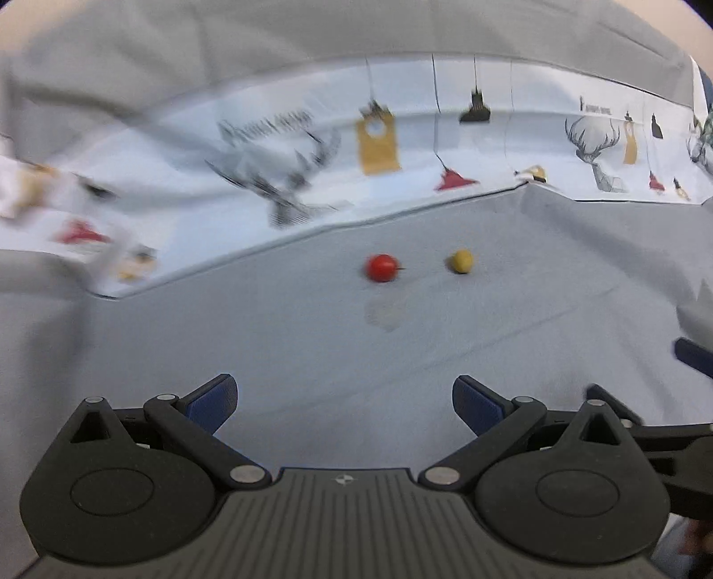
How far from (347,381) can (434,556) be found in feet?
0.851

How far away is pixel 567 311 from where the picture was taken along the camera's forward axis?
0.321 meters

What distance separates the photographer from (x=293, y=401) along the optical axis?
11.19 inches

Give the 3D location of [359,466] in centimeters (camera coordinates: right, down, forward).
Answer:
(1.0, 13.7, 24.6)

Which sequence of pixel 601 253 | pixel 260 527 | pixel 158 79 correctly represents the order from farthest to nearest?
pixel 601 253
pixel 158 79
pixel 260 527

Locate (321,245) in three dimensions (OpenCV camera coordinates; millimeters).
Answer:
(-31, -64, 399)

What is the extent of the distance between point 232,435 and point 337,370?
0.373 ft

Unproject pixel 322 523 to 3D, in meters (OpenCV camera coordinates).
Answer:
(-0.004, 0.039, 0.047)

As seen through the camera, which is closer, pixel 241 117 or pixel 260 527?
pixel 260 527

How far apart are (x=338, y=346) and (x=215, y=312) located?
5.68 inches

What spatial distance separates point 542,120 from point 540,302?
35.6 centimetres

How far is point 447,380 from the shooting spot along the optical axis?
0.946 feet

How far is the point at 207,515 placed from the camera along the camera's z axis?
0.046 meters

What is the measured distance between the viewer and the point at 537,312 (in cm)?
32.5

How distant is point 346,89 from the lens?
39.3 centimetres

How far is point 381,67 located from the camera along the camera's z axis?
14.82 inches

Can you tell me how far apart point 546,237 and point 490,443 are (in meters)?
0.415

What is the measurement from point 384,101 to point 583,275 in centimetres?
36.0

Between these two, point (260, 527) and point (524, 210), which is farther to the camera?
point (524, 210)

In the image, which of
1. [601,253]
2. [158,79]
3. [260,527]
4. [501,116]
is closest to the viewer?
[260,527]

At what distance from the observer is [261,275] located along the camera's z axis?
377 millimetres

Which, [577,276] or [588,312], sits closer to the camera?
[588,312]

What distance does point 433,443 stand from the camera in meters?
0.253
